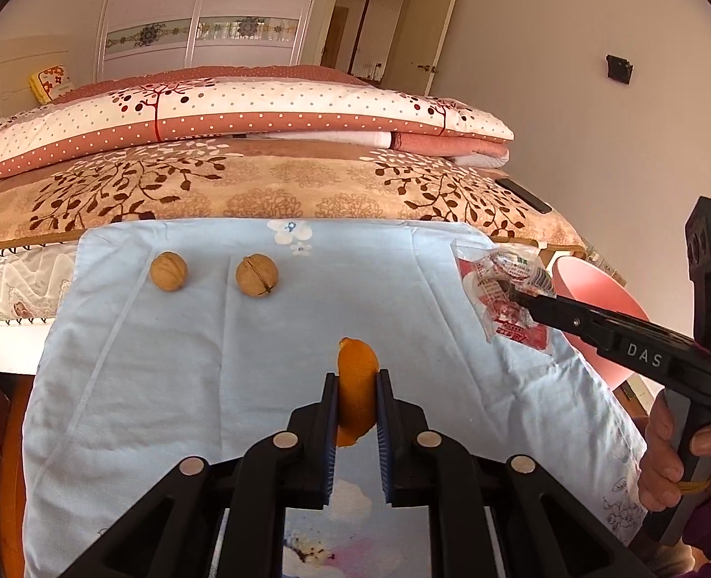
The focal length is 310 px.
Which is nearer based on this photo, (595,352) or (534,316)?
(534,316)

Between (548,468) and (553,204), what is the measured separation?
165.3 cm

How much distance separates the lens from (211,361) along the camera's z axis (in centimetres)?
19.7

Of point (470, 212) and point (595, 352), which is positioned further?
point (470, 212)

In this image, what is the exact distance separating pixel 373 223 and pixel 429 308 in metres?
0.13

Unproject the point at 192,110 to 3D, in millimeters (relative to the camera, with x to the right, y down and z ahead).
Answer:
(-306, -340, 450)

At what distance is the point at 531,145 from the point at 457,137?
122.3 centimetres

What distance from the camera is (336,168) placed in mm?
495

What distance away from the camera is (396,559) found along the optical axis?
0.12 meters

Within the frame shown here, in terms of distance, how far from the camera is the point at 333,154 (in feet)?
1.77

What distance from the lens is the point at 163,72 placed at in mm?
1046

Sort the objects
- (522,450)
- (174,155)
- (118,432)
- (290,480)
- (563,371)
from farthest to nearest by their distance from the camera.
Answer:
(174,155), (563,371), (522,450), (118,432), (290,480)

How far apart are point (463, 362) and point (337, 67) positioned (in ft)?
12.00

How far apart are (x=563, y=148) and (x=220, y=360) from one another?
5.954 ft

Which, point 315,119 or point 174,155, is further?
point 315,119

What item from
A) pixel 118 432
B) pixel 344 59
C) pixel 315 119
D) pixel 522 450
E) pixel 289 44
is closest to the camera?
pixel 118 432

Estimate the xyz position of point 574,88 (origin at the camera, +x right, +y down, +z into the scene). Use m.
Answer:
(1.178, -1.104, 1.080)

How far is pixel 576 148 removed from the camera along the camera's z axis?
3.895 ft

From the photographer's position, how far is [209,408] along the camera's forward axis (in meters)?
0.17

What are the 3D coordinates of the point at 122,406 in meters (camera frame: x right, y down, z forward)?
(-0.153, 0.075, 0.148)

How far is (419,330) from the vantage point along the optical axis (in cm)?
26.9

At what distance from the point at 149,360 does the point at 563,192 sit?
1792 mm

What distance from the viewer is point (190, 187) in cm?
37.1
